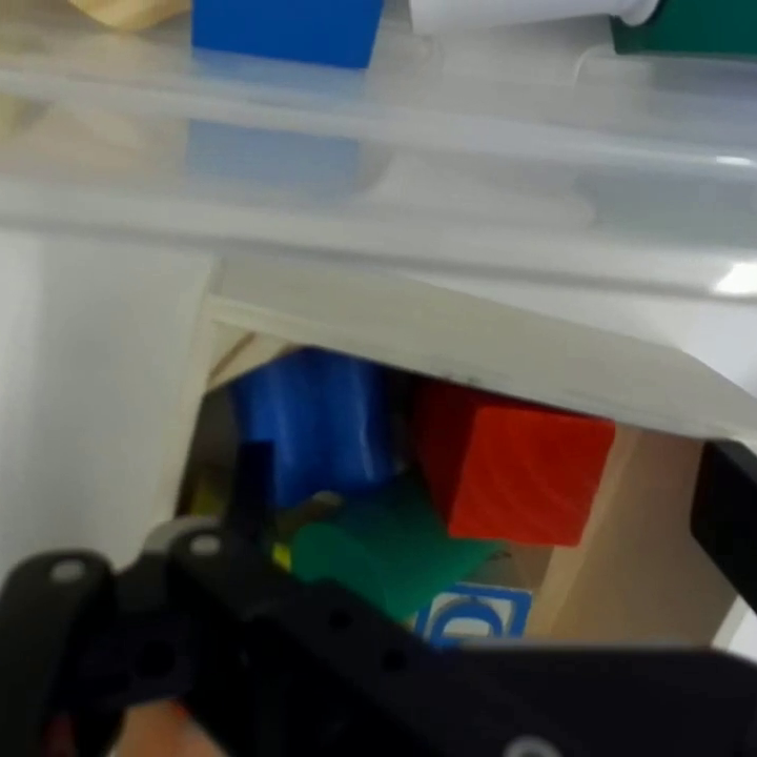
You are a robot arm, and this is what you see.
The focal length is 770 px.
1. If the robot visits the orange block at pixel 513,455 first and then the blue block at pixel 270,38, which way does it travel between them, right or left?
Left
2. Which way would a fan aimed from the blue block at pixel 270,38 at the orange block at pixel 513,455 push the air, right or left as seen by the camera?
Right
